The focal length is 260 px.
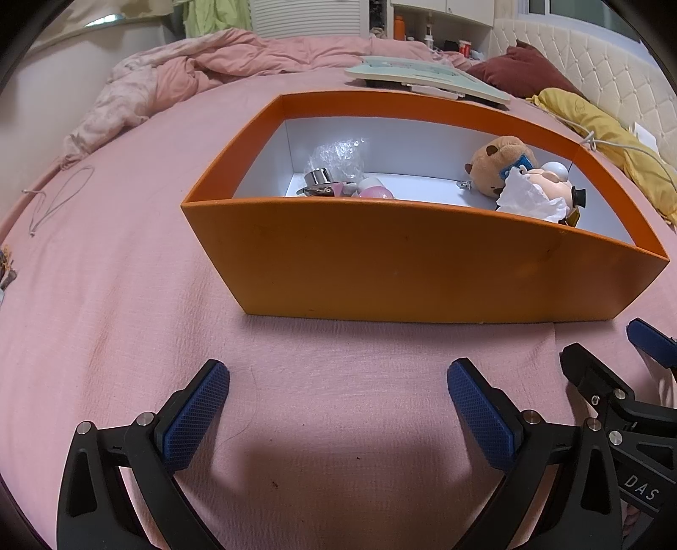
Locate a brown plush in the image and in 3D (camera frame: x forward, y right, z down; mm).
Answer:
[497, 163], at (123, 97, -75)

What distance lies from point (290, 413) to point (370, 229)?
0.232 ft

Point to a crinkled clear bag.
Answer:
(337,159)

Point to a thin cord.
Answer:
(55, 199)

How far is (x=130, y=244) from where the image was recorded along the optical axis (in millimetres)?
151

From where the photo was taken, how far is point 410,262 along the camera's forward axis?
3.04 inches

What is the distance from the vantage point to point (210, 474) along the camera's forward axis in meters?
0.071

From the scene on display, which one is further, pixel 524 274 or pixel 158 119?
pixel 158 119

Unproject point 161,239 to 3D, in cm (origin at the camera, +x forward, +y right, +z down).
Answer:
(15.1, -12.5, -3.4)

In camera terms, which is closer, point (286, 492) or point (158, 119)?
point (286, 492)

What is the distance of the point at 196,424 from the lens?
0.233 feet

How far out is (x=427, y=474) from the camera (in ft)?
0.236

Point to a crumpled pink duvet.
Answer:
(169, 89)

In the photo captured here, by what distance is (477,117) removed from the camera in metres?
0.132

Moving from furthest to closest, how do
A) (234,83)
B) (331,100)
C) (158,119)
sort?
(234,83) → (158,119) → (331,100)

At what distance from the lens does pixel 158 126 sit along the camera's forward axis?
1.321ft

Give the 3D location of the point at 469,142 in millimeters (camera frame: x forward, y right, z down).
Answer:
(147, 93, -103)

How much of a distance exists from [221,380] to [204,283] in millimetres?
58

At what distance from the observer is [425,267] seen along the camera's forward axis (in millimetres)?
79

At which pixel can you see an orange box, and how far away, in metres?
(423, 271), 0.080 metres

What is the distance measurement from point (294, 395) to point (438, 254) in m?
0.071

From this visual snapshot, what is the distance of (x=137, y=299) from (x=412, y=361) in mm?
152
